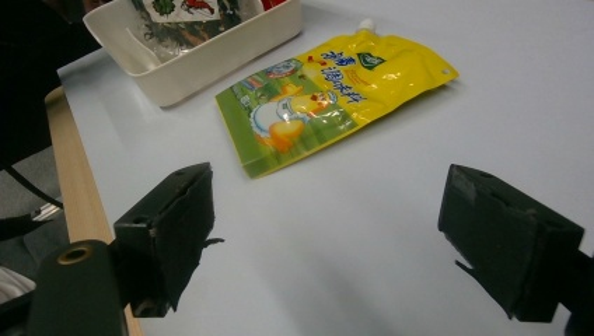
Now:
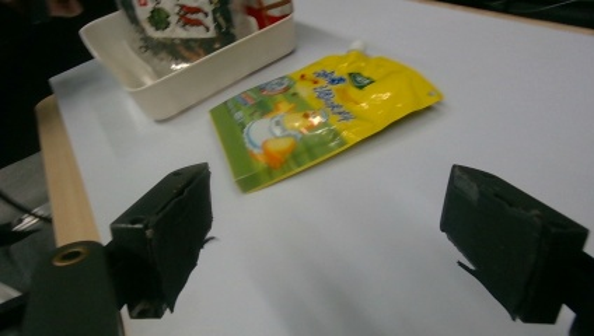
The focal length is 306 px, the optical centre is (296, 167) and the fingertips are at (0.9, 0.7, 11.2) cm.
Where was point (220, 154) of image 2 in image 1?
[227, 140]
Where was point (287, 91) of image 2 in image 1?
[294, 74]
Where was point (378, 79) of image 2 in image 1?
[389, 58]
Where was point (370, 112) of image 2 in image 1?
[381, 92]
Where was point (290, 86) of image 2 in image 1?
[297, 68]
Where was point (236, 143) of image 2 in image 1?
[242, 128]
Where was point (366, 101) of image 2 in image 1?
[377, 81]
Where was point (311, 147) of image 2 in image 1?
[320, 130]
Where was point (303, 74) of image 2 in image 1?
[310, 56]
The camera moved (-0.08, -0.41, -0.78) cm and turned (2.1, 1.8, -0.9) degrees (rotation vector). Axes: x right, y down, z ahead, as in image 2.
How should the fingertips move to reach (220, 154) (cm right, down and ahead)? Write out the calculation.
In image 1: (227, 140)
Lens distortion: small
With the camera's turn undone = (227, 140) rotated by (-2.1, -1.8, 0.9) degrees = (217, 150)
Shift in y = 150 - 154 = -4 px, too small to triangulate
Depth ≈ 29.8 cm
Right of the camera = (x - centre x) × depth / focal length = (220 - 296) × 29.8 / 306 = -7.4 cm
Down from the camera = (y - centre y) × depth / focal length = (154 - 167) × 29.8 / 306 = -1.3 cm
From the fingertips = (right, down, depth) - fingertips = (-7.4, -1.3, 29.8) - (0.9, 0.7, 11.2) = (-8.3, -2.0, 18.6) cm
Is that point where the fingertips would close? no
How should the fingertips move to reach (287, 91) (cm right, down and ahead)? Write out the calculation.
In image 1: (294, 74)
Lens distortion: small
With the camera's turn undone = (294, 74) rotated by (-2.1, -1.8, 0.9) degrees = (286, 86)
Shift in y = 86 - 91 = -5 px, too small to triangulate
Depth ≈ 30.8 cm
Right of the camera = (x - centre x) × depth / focal length = (287 - 296) × 30.8 / 306 = -0.9 cm
Down from the camera = (y - centre y) × depth / focal length = (91 - 167) × 30.8 / 306 = -7.6 cm
From the fingertips = (right, down, depth) - fingertips = (-0.9, -7.6, 30.8) - (0.9, 0.7, 11.2) = (-1.8, -8.3, 19.6) cm
Is that point where the fingertips would close? no
